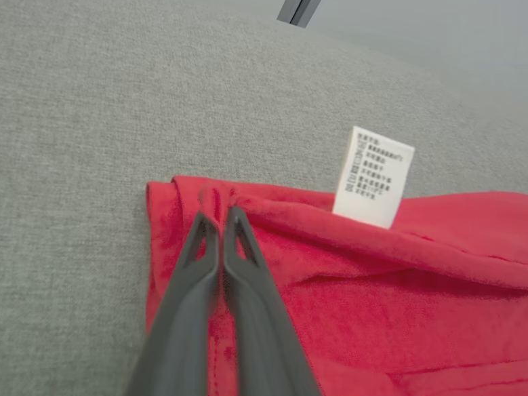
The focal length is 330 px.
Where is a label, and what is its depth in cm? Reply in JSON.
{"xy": [373, 177], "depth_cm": 12.0}
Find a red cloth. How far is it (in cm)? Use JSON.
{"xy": [440, 312], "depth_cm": 15.9}
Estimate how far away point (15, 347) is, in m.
0.104
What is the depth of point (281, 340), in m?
0.062
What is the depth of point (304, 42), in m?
0.298
